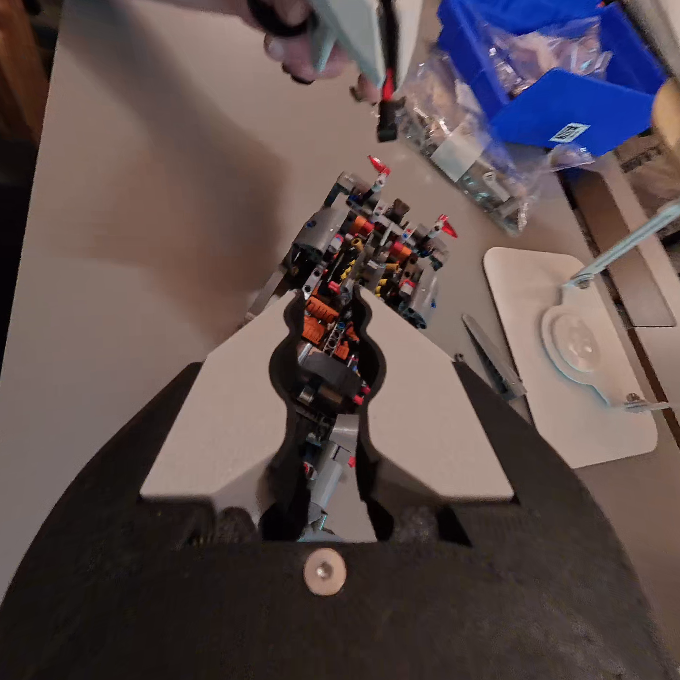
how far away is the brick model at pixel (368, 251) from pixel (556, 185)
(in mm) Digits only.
363
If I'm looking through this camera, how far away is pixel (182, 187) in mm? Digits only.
274
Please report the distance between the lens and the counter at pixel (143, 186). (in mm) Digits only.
261
